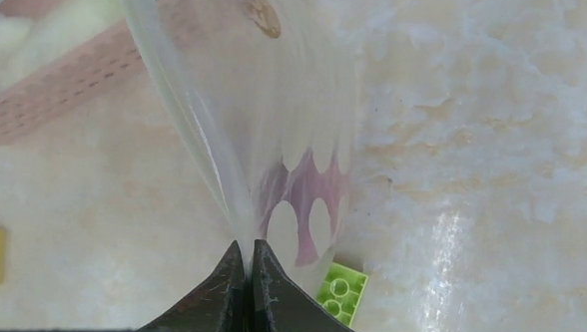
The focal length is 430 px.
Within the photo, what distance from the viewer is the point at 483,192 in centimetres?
31.2

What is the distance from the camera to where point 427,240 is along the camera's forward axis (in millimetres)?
315

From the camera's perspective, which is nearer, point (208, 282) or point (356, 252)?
point (208, 282)

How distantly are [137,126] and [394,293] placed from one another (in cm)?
24.1

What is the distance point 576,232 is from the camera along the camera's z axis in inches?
11.91

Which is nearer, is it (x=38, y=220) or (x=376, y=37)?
(x=376, y=37)

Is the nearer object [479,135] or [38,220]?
[479,135]

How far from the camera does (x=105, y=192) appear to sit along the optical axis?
0.351 metres

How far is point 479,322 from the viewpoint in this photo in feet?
1.011

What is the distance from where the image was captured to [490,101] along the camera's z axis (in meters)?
0.313

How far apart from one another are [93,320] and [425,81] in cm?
32.9

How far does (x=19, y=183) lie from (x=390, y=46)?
0.331 meters

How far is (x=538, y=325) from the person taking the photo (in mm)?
303

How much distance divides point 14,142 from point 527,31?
0.417 metres

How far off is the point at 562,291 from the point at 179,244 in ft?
0.917

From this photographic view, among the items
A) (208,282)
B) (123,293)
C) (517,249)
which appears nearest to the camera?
(208,282)

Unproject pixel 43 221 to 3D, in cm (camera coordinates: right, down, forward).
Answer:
(-21.9, 4.9, 35.8)

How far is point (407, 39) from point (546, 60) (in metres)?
0.093

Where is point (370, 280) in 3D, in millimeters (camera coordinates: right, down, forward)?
(56, 85, 319)

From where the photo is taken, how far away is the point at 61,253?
0.355 meters

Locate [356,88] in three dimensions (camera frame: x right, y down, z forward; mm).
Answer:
(46, -57, 326)

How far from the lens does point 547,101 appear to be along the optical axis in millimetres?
308

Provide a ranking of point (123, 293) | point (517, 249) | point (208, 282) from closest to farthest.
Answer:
point (208, 282) < point (517, 249) < point (123, 293)
